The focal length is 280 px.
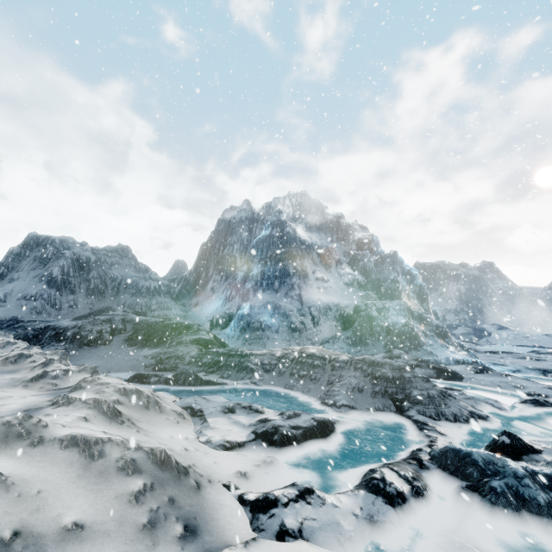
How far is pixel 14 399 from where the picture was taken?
6.29 metres

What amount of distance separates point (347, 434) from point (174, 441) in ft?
15.7

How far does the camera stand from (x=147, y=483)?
3.93 meters

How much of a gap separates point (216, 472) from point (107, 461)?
191cm

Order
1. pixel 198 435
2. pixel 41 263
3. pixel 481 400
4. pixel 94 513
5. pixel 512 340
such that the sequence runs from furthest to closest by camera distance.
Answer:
pixel 512 340, pixel 41 263, pixel 481 400, pixel 198 435, pixel 94 513

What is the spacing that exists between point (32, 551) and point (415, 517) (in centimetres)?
525

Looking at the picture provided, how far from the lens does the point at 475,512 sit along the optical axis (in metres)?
4.78

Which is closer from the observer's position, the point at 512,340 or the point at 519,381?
the point at 519,381

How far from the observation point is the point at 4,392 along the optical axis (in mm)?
6793

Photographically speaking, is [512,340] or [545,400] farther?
[512,340]

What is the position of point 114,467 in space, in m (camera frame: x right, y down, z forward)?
(-2.32, 2.75, 3.96)

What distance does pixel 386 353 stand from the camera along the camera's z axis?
1952 centimetres

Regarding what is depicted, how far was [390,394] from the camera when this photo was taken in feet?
33.5

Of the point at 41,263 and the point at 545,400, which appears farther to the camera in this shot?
the point at 41,263

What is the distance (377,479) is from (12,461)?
18.3 ft

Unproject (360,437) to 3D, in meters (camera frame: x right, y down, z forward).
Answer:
(2.44, 4.64, 7.93)

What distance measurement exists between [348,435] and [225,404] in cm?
393

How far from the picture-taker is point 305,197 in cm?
5488

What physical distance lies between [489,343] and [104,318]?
64.6 metres

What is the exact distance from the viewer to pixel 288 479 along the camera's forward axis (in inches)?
215

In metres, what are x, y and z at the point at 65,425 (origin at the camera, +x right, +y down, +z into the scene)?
(-3.55, 2.53, 4.66)

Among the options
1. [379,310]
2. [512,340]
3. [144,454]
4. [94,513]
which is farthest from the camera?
[512,340]

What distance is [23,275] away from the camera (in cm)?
2897
